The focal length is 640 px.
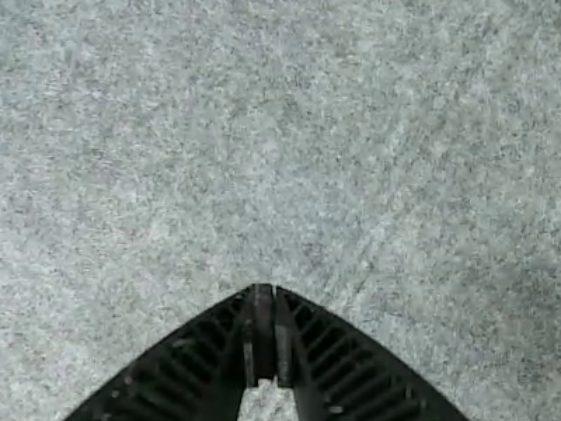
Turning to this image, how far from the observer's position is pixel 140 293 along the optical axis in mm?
241

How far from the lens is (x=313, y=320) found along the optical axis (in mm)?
124

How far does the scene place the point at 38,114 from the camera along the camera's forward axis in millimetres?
247

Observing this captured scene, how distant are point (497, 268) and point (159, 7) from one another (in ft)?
0.522

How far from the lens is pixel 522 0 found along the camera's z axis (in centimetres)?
23.0

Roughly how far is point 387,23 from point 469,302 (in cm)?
10.7

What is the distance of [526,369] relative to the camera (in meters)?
0.227

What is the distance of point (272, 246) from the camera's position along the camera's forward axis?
23.7 cm

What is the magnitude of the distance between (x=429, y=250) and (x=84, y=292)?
13.0cm

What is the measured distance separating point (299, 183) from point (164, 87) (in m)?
0.063

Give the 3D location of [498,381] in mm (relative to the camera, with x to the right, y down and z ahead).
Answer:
(78, 61, 228)

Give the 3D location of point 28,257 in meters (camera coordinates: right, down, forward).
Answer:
(-0.095, 0.018, 0.246)

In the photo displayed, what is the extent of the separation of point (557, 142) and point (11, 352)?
0.711ft

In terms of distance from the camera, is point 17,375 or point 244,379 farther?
point 17,375

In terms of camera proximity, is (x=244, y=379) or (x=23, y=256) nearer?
(x=244, y=379)

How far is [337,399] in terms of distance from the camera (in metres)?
0.100

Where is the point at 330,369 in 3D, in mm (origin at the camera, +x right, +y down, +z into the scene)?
(8, 27, 109)

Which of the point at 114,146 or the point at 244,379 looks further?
the point at 114,146

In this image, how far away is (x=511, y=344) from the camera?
22.8 centimetres

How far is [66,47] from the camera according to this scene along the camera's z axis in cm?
24.7

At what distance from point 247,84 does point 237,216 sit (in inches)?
1.96
